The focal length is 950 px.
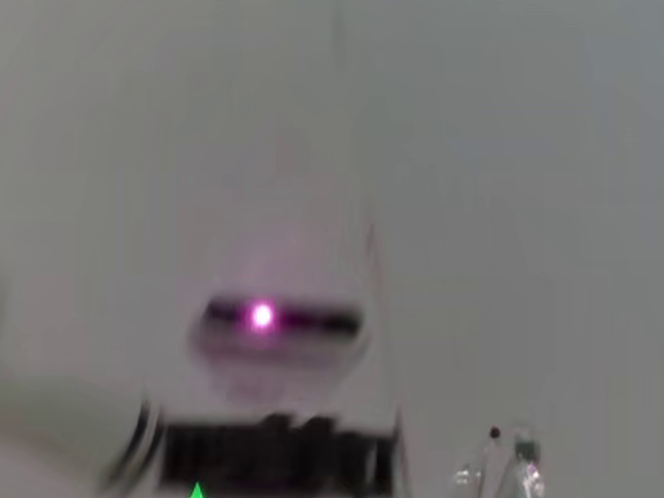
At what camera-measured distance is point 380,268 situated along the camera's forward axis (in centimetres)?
83.6

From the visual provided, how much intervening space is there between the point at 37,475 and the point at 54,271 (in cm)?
17.7

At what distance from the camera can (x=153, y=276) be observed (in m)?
0.828

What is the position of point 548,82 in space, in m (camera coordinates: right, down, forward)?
(0.184, -0.142, 0.831)

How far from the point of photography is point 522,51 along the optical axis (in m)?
0.828

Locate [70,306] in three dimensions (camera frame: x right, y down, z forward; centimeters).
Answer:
(-22.9, 5.0, 82.7)

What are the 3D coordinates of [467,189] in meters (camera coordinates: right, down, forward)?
(0.117, -0.051, 0.835)

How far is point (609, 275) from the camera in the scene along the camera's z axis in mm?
845

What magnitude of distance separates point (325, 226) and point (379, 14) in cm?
18.7

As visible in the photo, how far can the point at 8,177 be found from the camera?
0.819m

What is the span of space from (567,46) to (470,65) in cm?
8.2

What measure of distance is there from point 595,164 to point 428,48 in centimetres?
17.6

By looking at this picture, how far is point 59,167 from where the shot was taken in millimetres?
820

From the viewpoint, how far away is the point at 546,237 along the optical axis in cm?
84.1

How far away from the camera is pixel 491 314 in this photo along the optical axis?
2.767ft

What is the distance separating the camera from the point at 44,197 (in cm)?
82.1

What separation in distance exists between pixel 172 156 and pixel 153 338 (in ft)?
0.525

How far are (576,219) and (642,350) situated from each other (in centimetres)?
12.9
